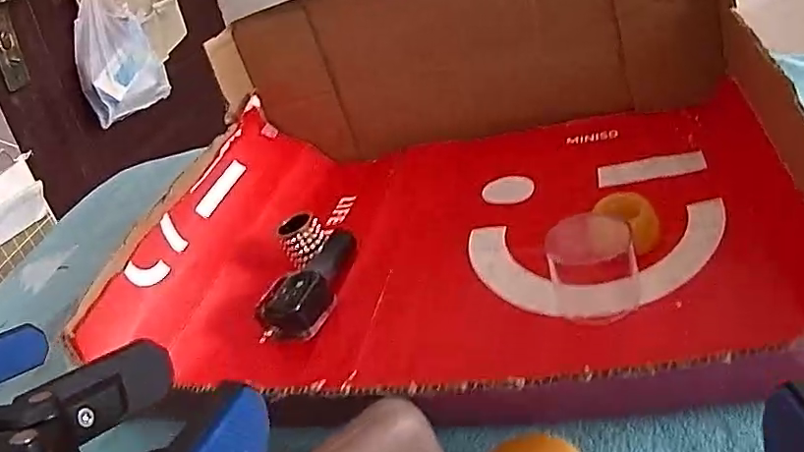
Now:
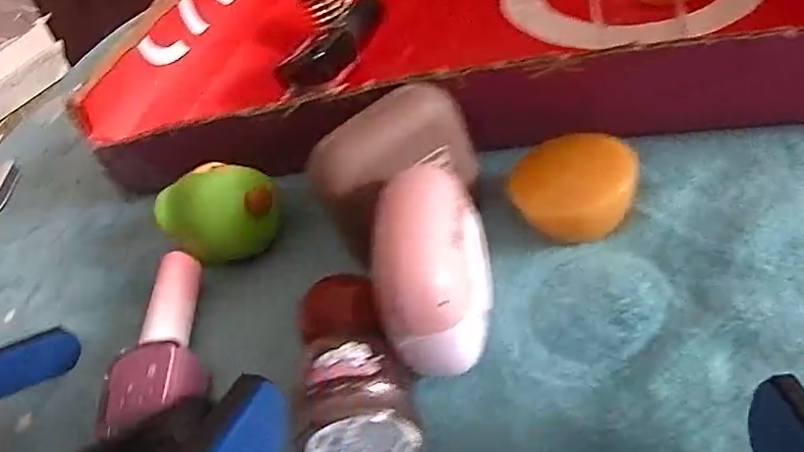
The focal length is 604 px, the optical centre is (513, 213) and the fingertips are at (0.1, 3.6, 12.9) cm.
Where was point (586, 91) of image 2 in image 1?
[542, 395]
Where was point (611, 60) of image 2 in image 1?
[563, 386]
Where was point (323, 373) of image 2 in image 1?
out of view
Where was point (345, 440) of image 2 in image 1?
out of view
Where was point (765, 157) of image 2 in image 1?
[705, 443]
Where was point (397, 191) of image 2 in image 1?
out of view
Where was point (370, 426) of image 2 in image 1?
out of view
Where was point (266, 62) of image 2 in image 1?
[245, 290]
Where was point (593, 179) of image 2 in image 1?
out of view
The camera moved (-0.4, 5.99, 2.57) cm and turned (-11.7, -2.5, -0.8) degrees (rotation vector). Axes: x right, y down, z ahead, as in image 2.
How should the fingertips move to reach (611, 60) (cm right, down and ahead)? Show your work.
Match in image 1: (563, 386)
Lens distortion: small
Without the rotation = (563, 386) rotated by (11.7, 2.5, 0.8) degrees = (586, 260)
Shift in y = 260 − 60 = 200 px
Pixels from centre = 260 − 213 = 47 px
Depth = (focal length × move down − pixels from centre × move ahead) ÷ shift = (604 × 5.99 − 47 × 2.57) ÷ 200 = (3617.96 − 120.79) ÷ 200 = 3497.17 ÷ 200 = 17.5 cm
Right of the camera ≈ 3.0 cm
Down from the camera ≈ -4.6 cm
Offset = (right, down, depth) − fingertips = (3.0, -4.6, 17.5) − (0.1, 3.6, 12.9) = (2.9, -8.2, 4.6) cm
If I closed now, would that point be between the fingertips? no
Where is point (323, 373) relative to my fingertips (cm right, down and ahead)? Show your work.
Match in image 1: out of view, so can't triangulate
Estimated depth ≈ 12.9 cm
Right of the camera ≈ -4.3 cm
Down from the camera ≈ 3.6 cm
Offset = (right, down, depth) − fingertips = (-4.3, 3.6, 12.9) − (0.1, 3.6, 12.9) = (-4.4, 0.0, 0.0) cm
If I closed now, would that point be between the fingertips? maybe
